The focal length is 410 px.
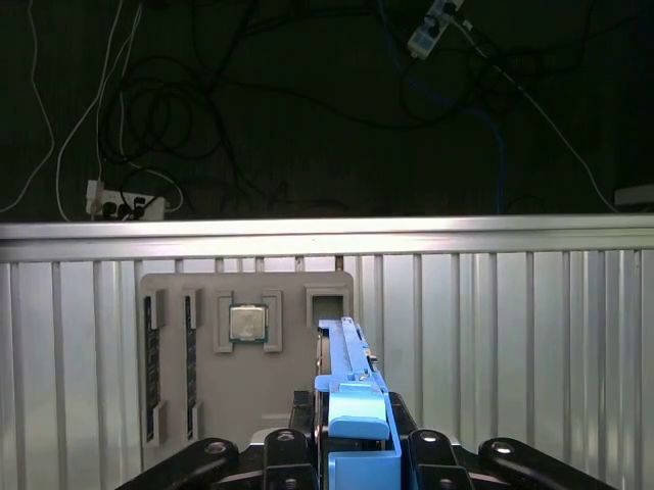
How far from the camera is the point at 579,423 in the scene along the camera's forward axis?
16.78 inches

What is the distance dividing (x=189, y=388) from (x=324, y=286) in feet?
0.525

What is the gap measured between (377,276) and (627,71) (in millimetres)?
1396

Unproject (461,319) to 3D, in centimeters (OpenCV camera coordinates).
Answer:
(13.9, 7.1, 41.7)

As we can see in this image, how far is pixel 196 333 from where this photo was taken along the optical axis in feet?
1.278

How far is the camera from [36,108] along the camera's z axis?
119.7cm

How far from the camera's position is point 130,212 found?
1180 mm

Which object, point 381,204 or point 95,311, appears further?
point 381,204

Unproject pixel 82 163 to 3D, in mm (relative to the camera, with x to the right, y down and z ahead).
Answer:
(-734, -260, 1201)

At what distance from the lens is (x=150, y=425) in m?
0.373

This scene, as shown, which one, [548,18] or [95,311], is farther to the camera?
[548,18]

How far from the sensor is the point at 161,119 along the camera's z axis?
1.208m

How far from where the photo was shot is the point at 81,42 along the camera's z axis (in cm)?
119.6

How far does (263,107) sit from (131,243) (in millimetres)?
928

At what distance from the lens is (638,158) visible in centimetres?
129.2

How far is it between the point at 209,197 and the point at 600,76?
129.2cm

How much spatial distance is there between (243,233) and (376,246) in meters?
0.134

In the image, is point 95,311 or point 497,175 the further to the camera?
point 497,175

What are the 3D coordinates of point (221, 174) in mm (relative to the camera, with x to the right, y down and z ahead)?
(-319, -231, 1220)

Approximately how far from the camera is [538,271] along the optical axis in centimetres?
42.0

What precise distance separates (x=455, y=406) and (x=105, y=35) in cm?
137.7
